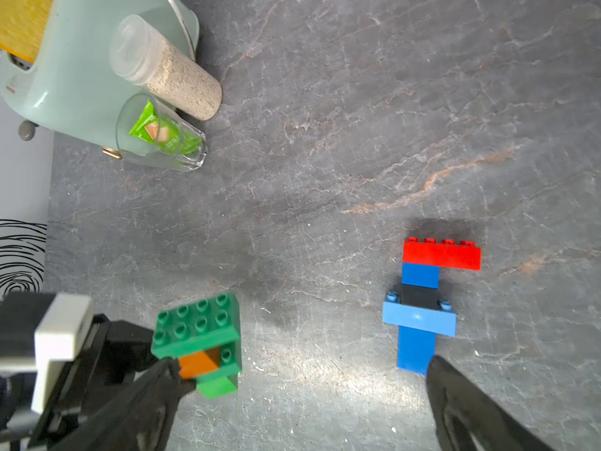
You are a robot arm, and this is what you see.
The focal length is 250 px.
1. how to center the jaws on the mint toaster near (x=66, y=77)? left or right, up or down, how much
Left by 0.271m and up by 0.099m
2. Find which of the eight-studded green brick near (x=198, y=326) and the light blue crossbar near (x=419, y=322) is closer to the robot's fingertips.
The eight-studded green brick
3. Compute the depth of the mint toaster near (x=66, y=77) in camera coordinates.
~0.286m
